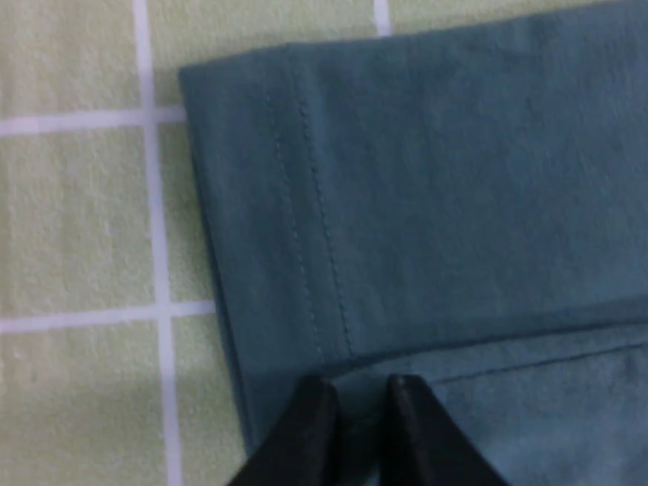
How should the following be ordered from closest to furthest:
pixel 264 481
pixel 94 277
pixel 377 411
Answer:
pixel 264 481 → pixel 377 411 → pixel 94 277

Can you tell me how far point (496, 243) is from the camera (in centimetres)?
12.7

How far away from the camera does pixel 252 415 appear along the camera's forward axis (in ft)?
0.408

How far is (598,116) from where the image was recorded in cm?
12.8

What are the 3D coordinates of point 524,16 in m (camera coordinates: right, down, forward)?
(0.039, -0.044, 0.130)

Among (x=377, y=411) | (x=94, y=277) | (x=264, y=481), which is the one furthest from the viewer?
(x=94, y=277)

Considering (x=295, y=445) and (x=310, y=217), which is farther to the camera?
(x=310, y=217)

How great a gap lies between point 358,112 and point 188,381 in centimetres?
6.2

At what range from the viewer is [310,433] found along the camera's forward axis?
9.2cm

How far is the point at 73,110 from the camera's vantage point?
0.139 meters

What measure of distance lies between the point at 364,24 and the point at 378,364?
69 mm

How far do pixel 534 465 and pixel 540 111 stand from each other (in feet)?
0.220

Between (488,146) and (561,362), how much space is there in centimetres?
4.3

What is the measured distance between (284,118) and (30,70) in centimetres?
5.4

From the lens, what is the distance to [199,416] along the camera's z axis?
0.437ft

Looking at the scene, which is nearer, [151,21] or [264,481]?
[264,481]

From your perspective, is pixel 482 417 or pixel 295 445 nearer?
pixel 295 445

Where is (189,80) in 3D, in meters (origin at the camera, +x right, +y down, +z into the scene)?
(-0.026, -0.031, 0.131)

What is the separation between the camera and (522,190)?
0.127 meters

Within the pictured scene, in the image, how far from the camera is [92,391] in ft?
0.443

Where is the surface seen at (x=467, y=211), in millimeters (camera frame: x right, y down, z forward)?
(27, -6, 127)

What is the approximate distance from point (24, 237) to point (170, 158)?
3.3 cm

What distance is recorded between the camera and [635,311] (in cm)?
12.7
